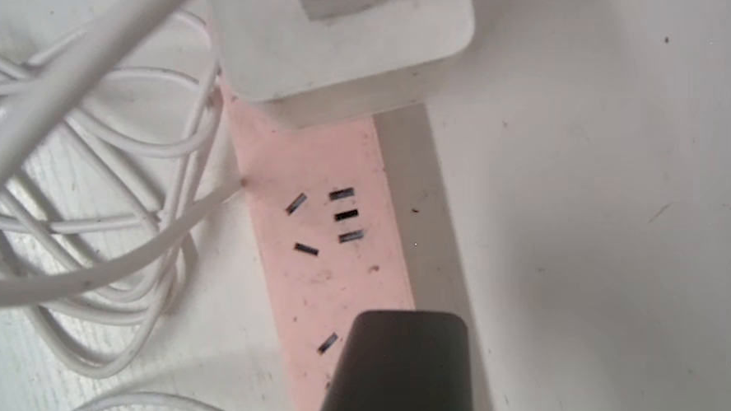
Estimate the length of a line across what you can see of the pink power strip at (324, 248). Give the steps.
Actual size ≈ 4.4 cm
Endpoints: (263, 263), (399, 231)
Size in the image = sqrt((399 - 263)^2 + (263 - 231)^2) = 140 px
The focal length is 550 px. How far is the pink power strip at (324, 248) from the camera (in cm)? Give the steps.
Depth = focal length * actual size / size in the image = 550 * 4.4 / 140 = 17.3 cm
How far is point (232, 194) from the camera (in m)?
0.196
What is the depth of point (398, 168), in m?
0.202
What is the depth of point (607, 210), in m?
0.206
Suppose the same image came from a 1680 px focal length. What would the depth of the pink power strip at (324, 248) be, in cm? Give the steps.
Depth = focal length * actual size / size in the image = 1680 * 4.4 / 140 = 52.8 cm
